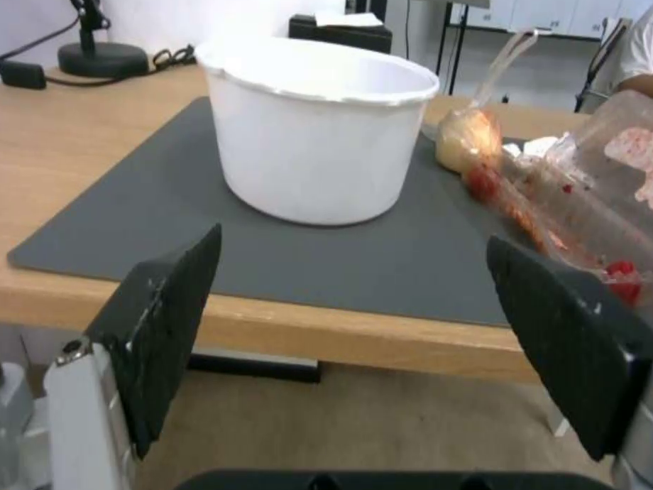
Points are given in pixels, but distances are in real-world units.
### Measure the straight-line distance from the point at (518, 400) to the point at (485, 167). Reply in plain English.
It comes to 1096mm.

### Measure the straight-line distance from the point at (250, 150) to the point at (81, 221). Reply in plain English.
It comes to 147mm.

### Measure the straight-line distance from the point at (382, 359) to the point at (282, 295). Reply in plain English.
It comes to 79mm.

